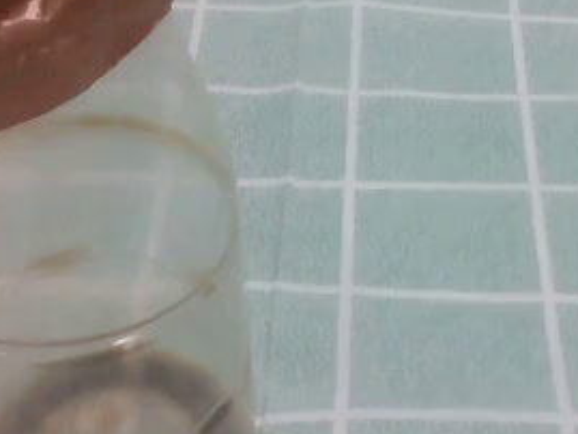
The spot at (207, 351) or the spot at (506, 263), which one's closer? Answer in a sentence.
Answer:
The spot at (207, 351) is the nearer one.
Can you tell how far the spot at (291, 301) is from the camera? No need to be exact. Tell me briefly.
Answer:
12 inches, roughly.
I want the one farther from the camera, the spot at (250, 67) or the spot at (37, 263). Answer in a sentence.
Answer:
The spot at (250, 67) lies farther out.
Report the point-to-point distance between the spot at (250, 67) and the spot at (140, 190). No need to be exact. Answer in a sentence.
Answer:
It's about 7 inches.
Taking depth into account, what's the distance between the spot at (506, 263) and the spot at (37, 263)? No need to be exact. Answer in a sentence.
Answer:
I'd say 6 inches.
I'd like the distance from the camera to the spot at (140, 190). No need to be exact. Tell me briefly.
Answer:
Close to 8 inches.
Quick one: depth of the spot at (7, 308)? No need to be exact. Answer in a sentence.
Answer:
It's roughly 8 inches from the lens.
